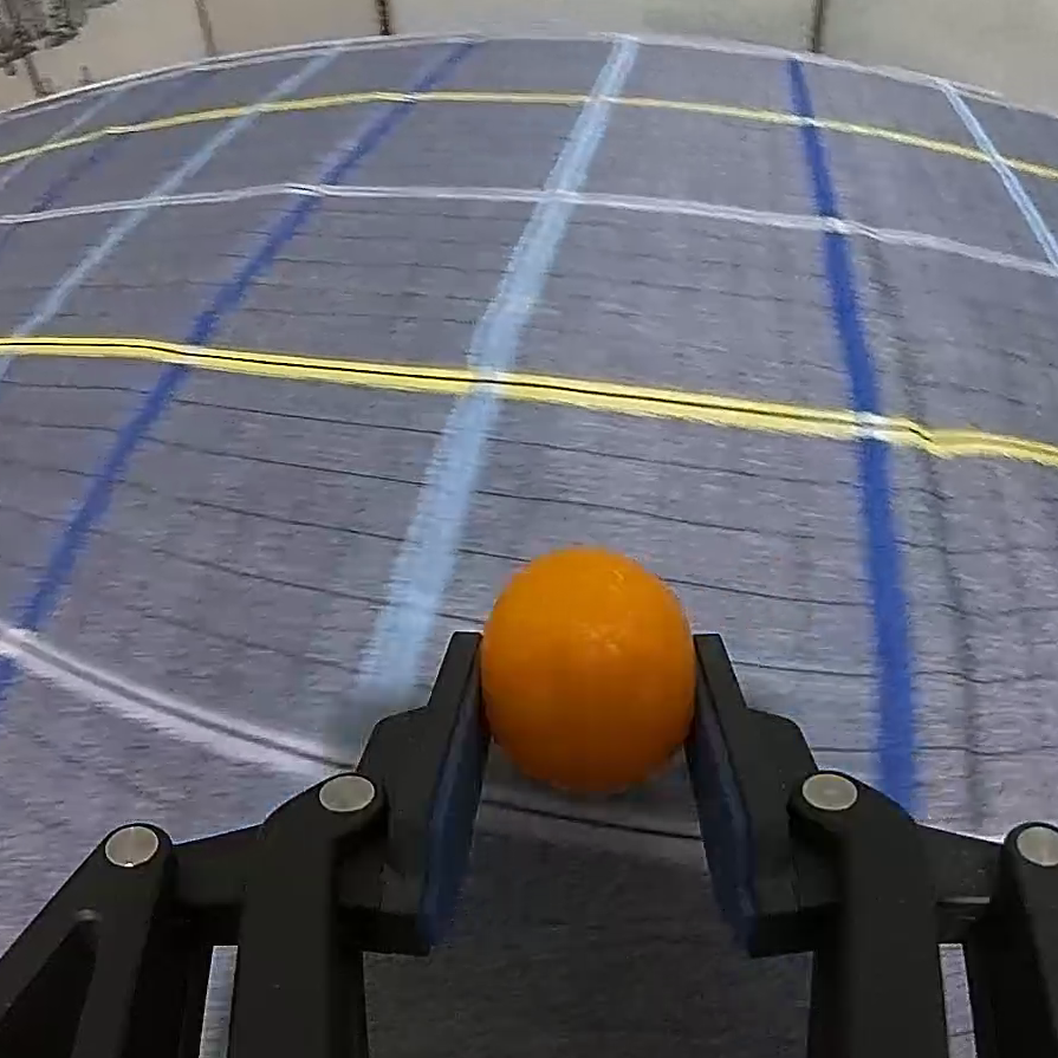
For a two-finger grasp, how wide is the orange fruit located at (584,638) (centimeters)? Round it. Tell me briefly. Just about 3 cm.
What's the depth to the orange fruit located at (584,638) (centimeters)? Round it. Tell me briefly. Roughly 10 cm.
